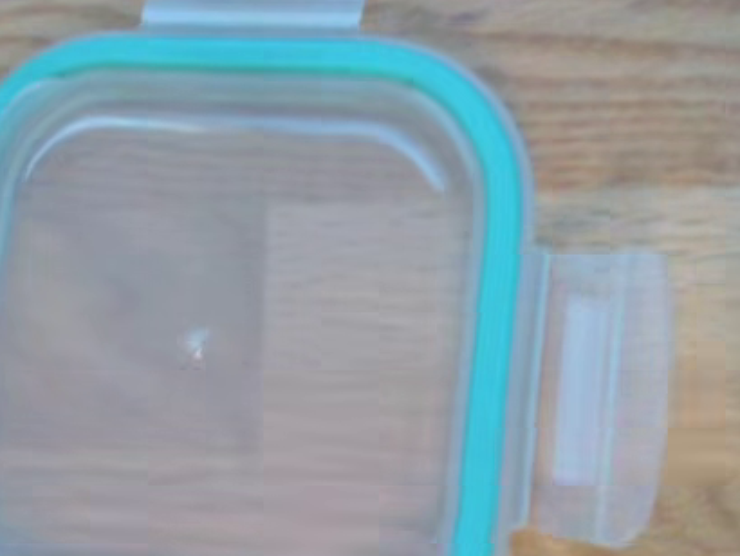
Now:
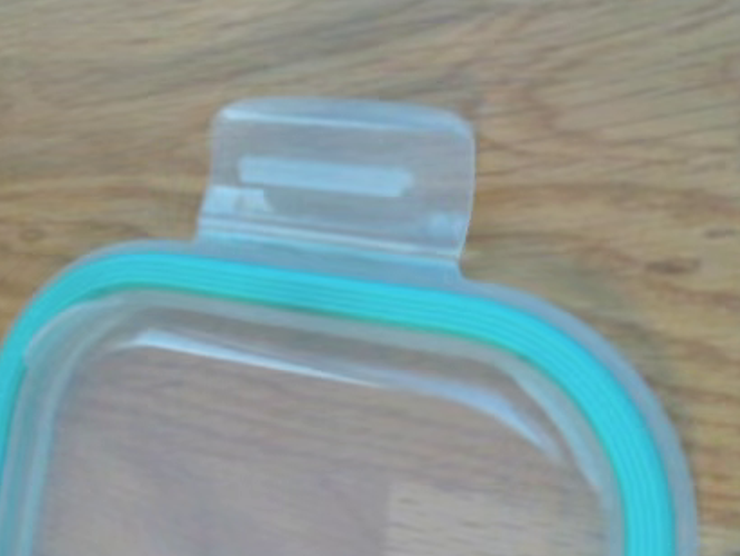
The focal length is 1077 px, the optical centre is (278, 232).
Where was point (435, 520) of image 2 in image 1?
[301, 225]
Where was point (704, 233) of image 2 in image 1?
out of view
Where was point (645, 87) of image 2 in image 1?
out of view
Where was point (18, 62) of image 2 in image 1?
out of view
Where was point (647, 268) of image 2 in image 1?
[451, 20]
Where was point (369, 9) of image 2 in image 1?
out of view
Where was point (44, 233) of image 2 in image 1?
out of view
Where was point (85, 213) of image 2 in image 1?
out of view
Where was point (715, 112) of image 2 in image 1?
out of view
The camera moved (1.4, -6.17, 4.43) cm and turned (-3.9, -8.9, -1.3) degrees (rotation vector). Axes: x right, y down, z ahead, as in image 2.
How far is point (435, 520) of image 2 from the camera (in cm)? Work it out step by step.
Match in image 1: (301, 225)
Lens distortion: small
Corrected for the turn = (301, 225) rotated by (3.9, 8.9, 1.3) degrees = (472, 153)
Parallax in y = 153 - 520 = -367 px
Pixels from centre = 153 - 232 = -79 px
Depth = (focal length × move down - pixels from centre × move ahead) / parallax = (1077 × (-6.17) - (-79) × 4.43) / (-367) = (-6645.09 - (-349.97)) / (-367) = -6295.12 / (-367) = 17.2 cm
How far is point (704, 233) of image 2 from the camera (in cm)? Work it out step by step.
Match in image 1: out of view, so can't triangulate
Depth by eye ≈ 16.1 cm
